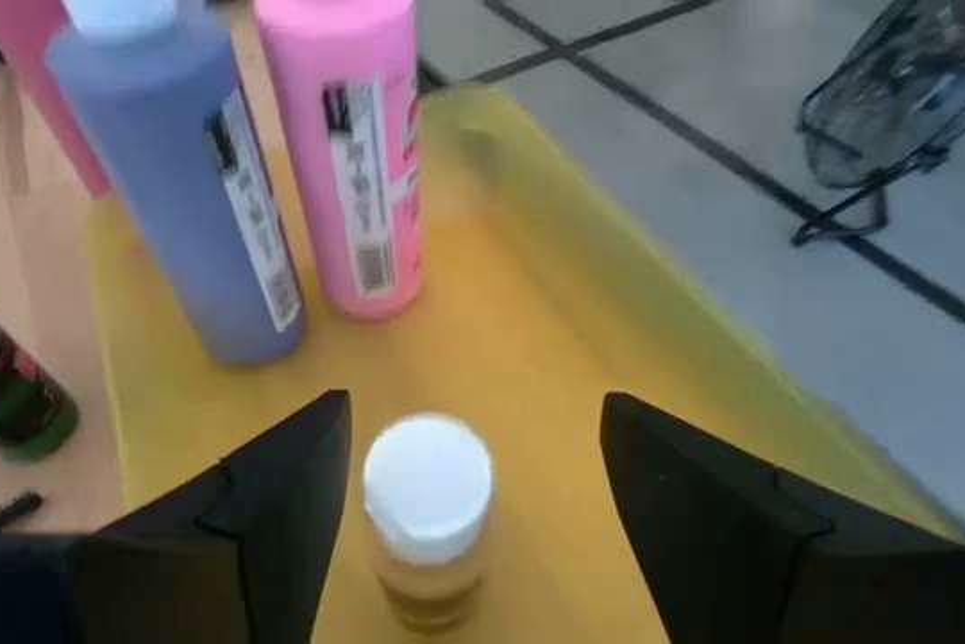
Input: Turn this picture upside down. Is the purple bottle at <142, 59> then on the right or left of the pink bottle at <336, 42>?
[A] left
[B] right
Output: [B]
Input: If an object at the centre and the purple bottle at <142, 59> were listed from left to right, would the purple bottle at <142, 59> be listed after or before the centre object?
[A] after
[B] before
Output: [B]
